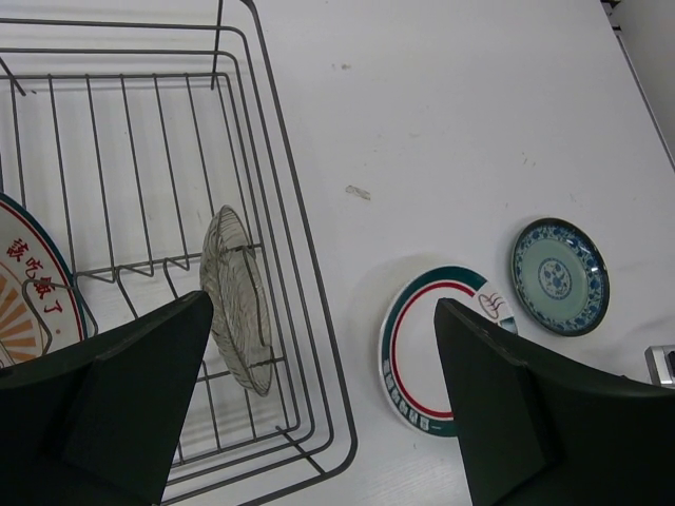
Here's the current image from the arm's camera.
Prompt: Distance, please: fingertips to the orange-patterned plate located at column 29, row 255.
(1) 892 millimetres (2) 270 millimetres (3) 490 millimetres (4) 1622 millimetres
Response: (2) 270 millimetres

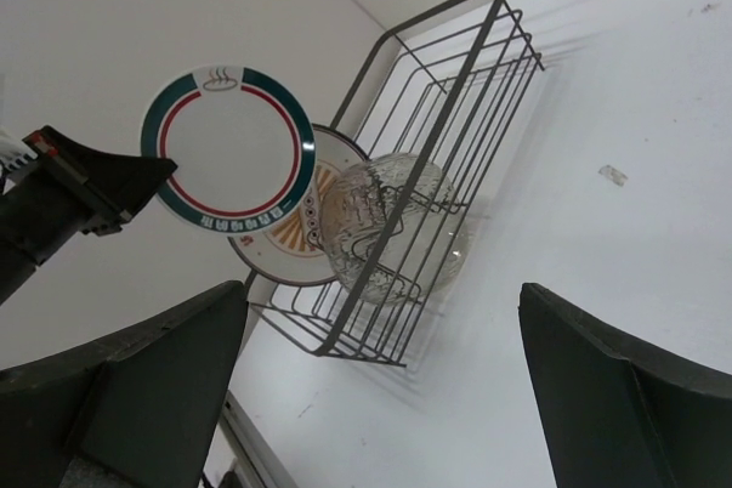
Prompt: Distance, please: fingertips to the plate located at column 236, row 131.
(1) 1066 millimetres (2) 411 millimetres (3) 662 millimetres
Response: (2) 411 millimetres

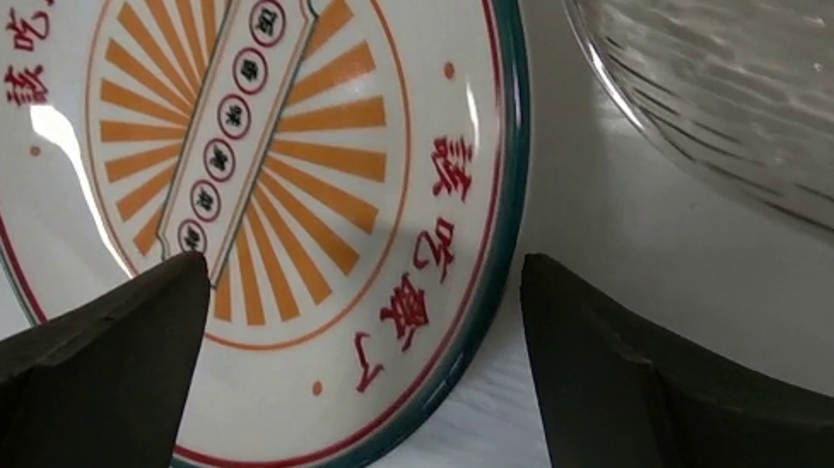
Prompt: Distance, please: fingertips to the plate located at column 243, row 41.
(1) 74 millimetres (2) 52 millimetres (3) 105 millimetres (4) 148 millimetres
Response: (1) 74 millimetres

